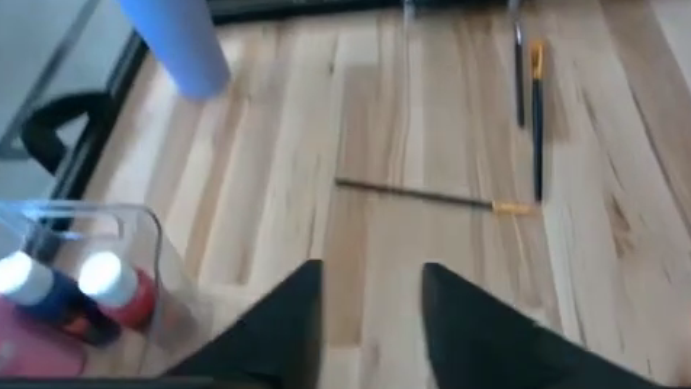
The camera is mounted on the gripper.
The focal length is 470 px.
(1) Pixel (587, 292) and pixel (370, 164): which is further from the camera? Answer in JSON.
Solution: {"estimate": "pixel (370, 164)"}
(2) What distance separates the lilac cup at (169, 18) from the camera, in cm? No need to be exact. Answer in JSON.
Solution: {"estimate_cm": 42}
(3) Pixel (100, 39) or pixel (662, 279): which one is farther away from the camera? Answer in JSON.
Solution: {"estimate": "pixel (100, 39)"}
(4) What is the distance between the camera and pixel (532, 142), in cm? No need to be exact. Answer in JSON.
Solution: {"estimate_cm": 40}
(5) What's the camera's distance to pixel (328, 334), in cm? No need to be exact. Answer in JSON.
Solution: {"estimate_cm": 33}
(6) Checking: how far is pixel (552, 189) from my camera right now, in cm? No need to be exact. Answer in JSON.
Solution: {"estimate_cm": 37}
(7) How far from pixel (100, 39) is the lilac cup at (169, 18), in cm? No need to be exact. Answer in JSON.
Solution: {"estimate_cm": 210}
